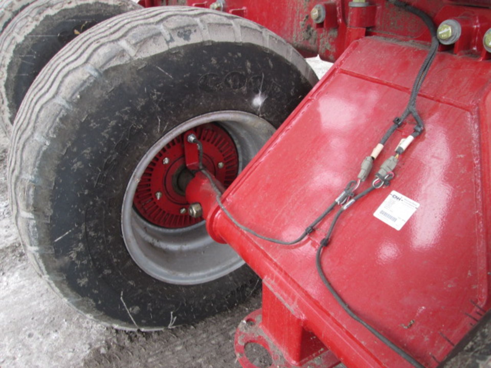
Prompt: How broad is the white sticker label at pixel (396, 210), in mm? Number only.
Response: 86

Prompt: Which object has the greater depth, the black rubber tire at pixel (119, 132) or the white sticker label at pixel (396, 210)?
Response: black rubber tire

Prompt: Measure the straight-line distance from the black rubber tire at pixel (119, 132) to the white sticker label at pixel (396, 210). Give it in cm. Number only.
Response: 66.6

